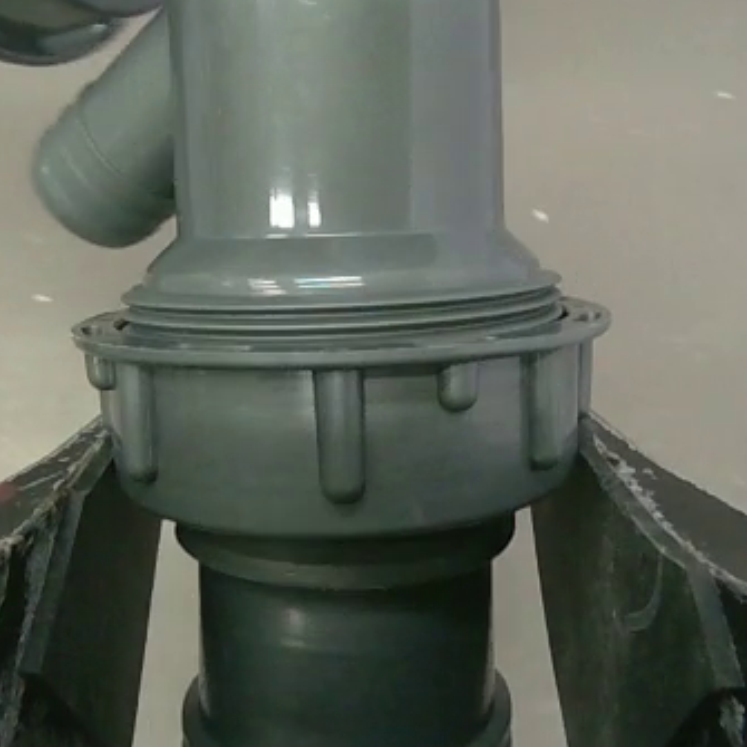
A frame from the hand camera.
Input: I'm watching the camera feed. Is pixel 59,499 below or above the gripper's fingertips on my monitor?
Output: Below
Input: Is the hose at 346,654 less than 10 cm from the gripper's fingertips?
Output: Yes
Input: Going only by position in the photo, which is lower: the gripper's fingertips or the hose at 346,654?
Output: The hose at 346,654
